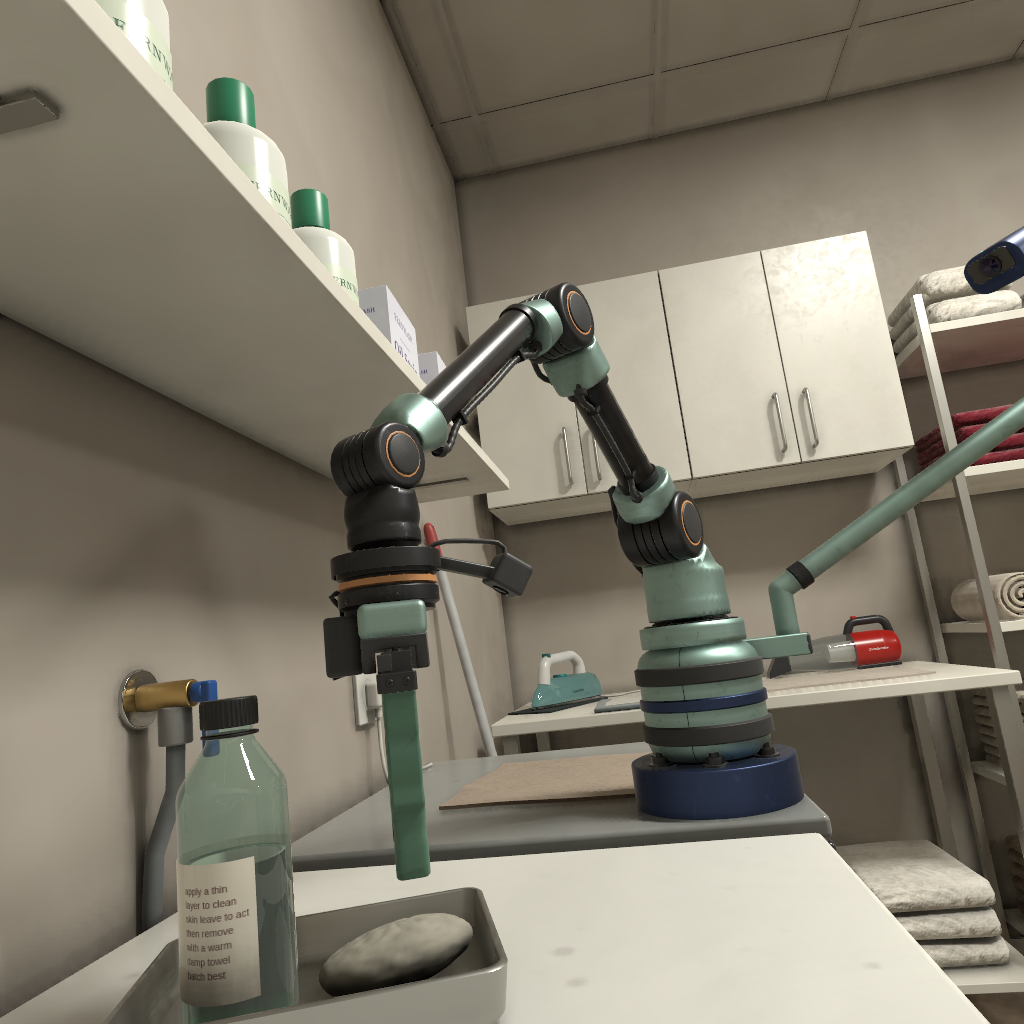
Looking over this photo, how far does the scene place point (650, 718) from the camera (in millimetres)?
791

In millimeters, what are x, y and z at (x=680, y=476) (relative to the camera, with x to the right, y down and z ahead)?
(481, -101, 2093)

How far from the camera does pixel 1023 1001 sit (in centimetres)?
188.2

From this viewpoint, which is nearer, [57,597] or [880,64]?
[57,597]

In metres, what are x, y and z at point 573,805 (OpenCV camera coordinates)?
(0.071, 0.340, 0.849)

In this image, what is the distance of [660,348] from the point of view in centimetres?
216.5

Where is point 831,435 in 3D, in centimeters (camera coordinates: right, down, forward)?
(88.9, -21.3, 204.0)

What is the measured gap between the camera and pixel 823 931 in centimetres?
43.4

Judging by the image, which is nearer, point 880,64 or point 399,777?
point 399,777

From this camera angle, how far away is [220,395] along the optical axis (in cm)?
76.8

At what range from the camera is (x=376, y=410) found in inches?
34.23

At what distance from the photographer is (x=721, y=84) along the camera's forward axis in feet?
7.958

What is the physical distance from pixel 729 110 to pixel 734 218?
38.0 cm

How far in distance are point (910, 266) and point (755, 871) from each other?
2430 millimetres

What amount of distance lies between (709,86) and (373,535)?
8.356ft

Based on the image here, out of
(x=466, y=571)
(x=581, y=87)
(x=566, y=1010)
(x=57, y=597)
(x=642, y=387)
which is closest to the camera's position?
(x=566, y=1010)

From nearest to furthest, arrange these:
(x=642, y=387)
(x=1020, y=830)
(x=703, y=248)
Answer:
1. (x=1020, y=830)
2. (x=642, y=387)
3. (x=703, y=248)

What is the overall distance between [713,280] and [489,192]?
1.010m

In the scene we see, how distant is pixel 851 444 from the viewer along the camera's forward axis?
202.7 centimetres

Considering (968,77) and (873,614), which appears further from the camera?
(968,77)

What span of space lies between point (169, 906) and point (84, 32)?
25.95 inches

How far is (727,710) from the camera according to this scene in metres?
0.747

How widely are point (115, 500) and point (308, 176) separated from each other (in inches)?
32.29
